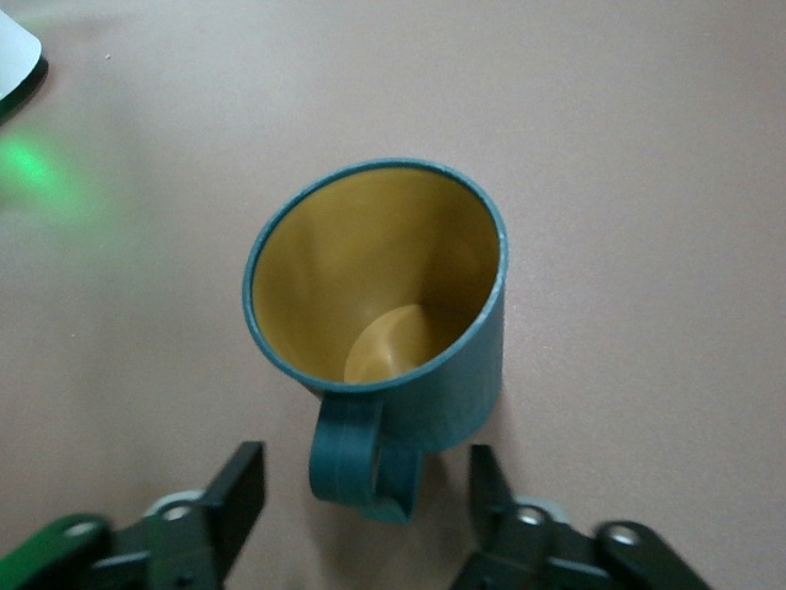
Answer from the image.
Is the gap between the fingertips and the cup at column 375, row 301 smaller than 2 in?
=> no
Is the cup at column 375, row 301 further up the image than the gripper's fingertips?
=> yes
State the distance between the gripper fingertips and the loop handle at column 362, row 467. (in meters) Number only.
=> 0.044
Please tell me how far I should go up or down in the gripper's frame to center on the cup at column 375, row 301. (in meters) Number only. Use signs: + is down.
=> -0.056
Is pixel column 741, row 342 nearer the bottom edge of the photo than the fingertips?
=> no
